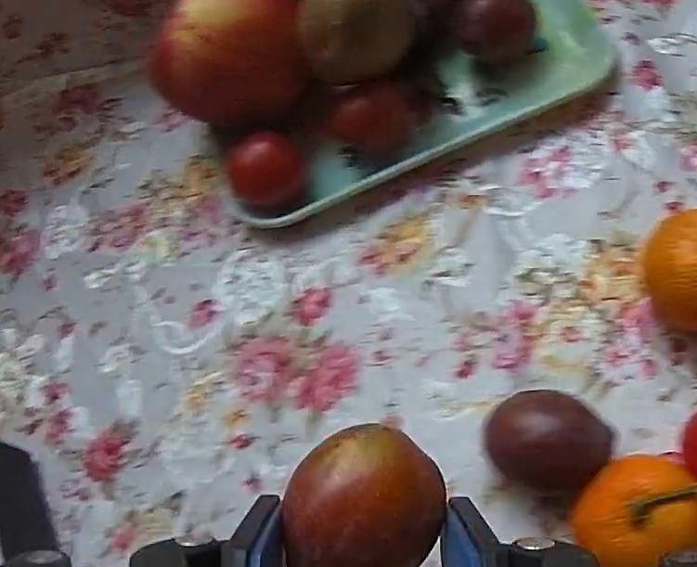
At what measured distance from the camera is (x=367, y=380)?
256 millimetres

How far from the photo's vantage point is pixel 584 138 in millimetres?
271

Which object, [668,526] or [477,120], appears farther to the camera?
[477,120]

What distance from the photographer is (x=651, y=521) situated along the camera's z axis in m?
0.17

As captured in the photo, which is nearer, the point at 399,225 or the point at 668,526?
the point at 668,526

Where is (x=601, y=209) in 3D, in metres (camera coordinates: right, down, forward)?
(0.097, -0.030, 0.254)

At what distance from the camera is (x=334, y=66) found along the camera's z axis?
0.27 m

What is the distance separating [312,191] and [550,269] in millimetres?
108

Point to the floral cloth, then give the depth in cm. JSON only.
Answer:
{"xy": [200, 328], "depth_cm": 29.1}

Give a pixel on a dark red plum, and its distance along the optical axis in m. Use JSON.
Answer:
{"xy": [361, 512], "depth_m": 0.117}

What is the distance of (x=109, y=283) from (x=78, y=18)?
0.491 feet

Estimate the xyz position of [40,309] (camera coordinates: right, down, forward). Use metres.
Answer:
(-0.158, 0.011, 0.332)

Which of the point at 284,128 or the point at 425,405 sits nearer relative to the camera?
the point at 425,405

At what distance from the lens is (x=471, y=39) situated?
27.8 centimetres

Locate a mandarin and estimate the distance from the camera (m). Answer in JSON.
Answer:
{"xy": [638, 512], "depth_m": 0.176}

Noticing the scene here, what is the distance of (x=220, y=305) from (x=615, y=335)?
161mm

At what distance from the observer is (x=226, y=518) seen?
25.0 centimetres

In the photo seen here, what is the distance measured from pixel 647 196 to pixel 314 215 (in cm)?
13.8

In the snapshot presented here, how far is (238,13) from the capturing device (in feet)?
0.89

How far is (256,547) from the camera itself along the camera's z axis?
0.342 feet
